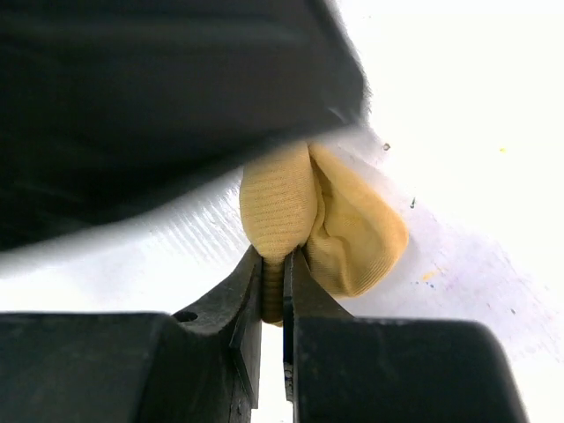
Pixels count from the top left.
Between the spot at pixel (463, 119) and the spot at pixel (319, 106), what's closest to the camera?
The spot at pixel (319, 106), by the look of it.
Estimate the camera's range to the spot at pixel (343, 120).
About 3.4 inches from the camera.
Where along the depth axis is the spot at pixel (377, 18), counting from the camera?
I'd estimate 5.4 inches.
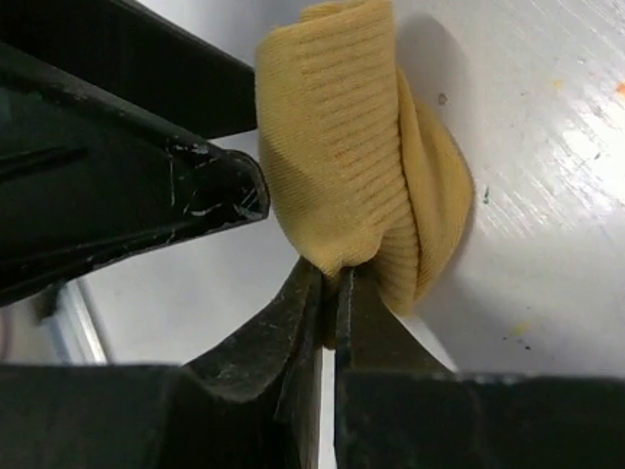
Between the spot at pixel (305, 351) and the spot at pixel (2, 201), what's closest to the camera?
The spot at pixel (305, 351), by the look of it.
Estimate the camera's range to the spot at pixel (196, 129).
About 6.5 inches from the camera.
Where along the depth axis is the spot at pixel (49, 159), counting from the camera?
I'd estimate 4.2 inches.
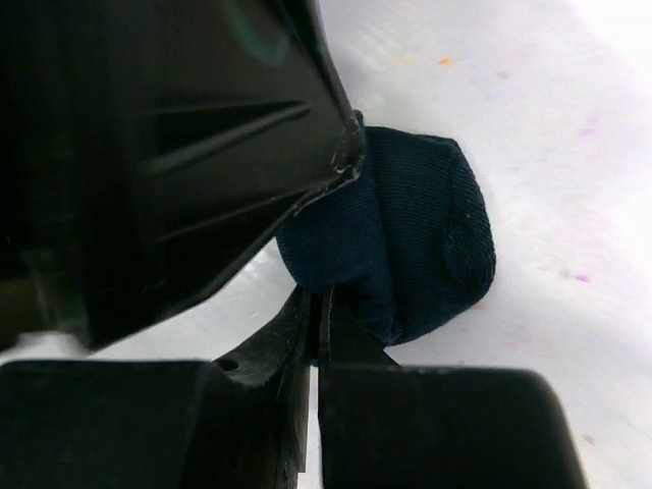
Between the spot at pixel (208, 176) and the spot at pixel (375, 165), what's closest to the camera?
The spot at pixel (208, 176), by the look of it.
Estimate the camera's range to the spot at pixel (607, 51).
About 5.5 inches from the camera.
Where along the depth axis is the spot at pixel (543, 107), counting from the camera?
I'd estimate 5.7 inches.
